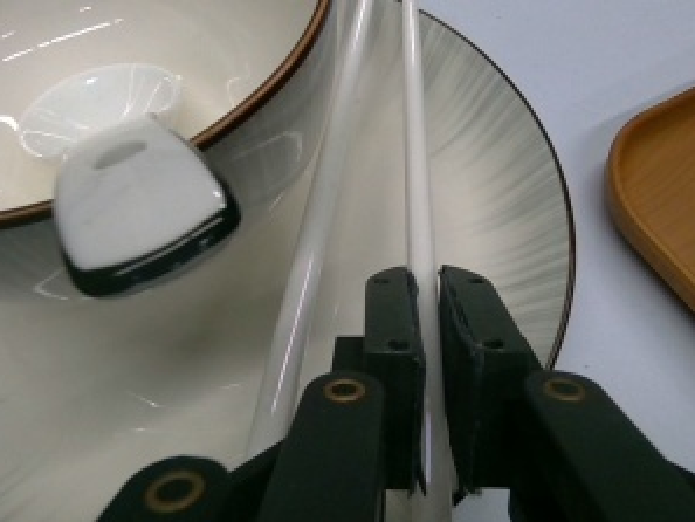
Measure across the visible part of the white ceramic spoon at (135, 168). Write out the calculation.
Physical size ≈ 1.5 cm
Endpoints: (55, 206), (187, 145)
Size in the image = √((187 - 55)² + (206 - 145)²) = 145 px
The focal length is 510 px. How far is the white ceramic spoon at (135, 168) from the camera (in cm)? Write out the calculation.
Distance from the camera = focal length × physical size / size in the image = 510 × 1.5 / 145 = 5.3 cm
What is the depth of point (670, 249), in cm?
14.9
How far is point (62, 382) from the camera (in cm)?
12.5
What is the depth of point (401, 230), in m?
0.15
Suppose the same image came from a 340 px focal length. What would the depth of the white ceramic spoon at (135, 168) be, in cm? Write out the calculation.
Distance from the camera = focal length × physical size / size in the image = 340 × 1.5 / 145 = 3.5 cm
